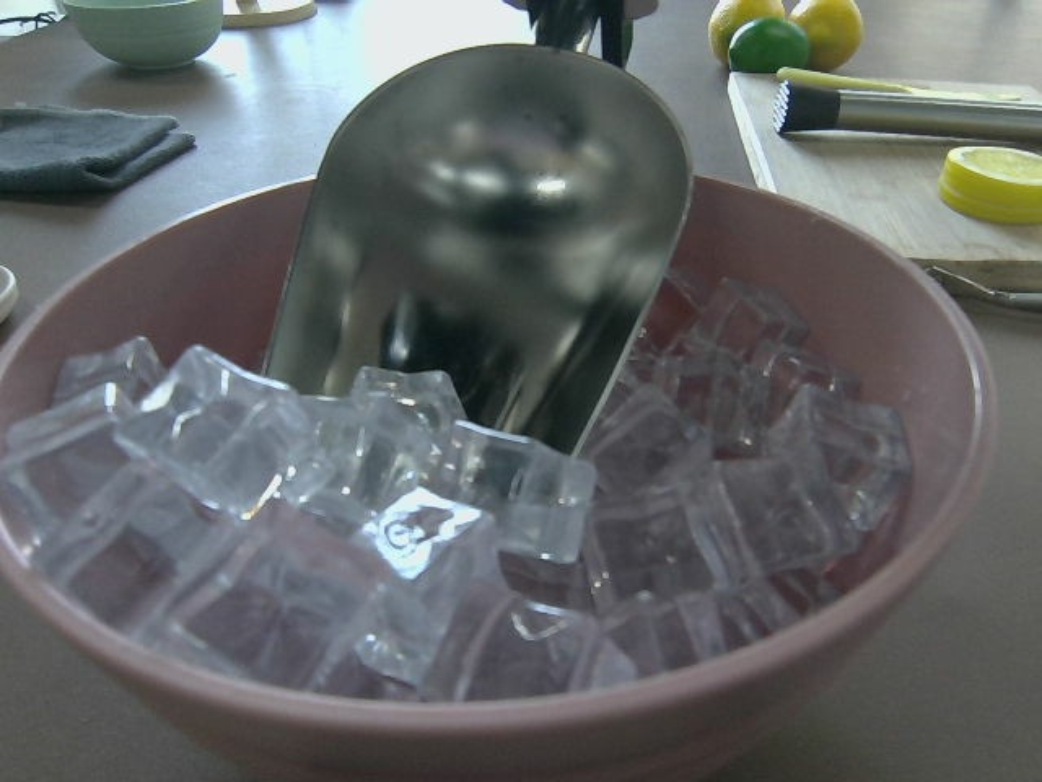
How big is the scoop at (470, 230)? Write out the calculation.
Real span ≈ 9.8 cm
Opposite edges: (315, 187), (658, 283)
Span in pixels = √((658 - 315)² + (283 - 187)²) = 356 px
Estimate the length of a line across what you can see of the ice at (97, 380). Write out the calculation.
Real span ≈ 2.5 cm
Opposite edges: (54, 395), (159, 361)
Span in pixels = √((159 - 54)² + (395 - 361)²) = 110 px
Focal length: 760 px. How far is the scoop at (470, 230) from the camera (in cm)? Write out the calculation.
Depth = focal length · real span / span in pixels = 760 · 9.8 / 356 = 20.9 cm
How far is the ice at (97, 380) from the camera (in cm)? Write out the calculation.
Depth = focal length · real span / span in pixels = 760 · 2.5 / 110 = 17.3 cm
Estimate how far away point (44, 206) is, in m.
0.439
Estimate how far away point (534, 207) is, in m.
0.210
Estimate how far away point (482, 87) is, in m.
0.211
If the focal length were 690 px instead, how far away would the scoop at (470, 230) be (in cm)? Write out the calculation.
Depth = focal length · real span / span in pixels = 690 · 9.8 / 356 = 19.0 cm
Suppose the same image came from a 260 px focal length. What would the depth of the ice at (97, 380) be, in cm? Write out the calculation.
Depth = focal length · real span / span in pixels = 260 · 2.5 / 110 = 5.9 cm
